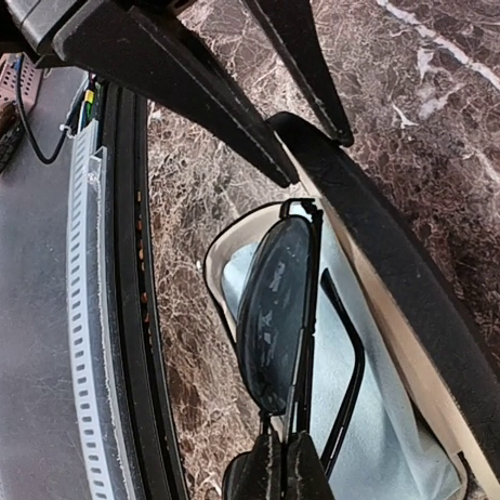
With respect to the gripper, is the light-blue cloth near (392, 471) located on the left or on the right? right
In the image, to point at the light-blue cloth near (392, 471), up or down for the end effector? down
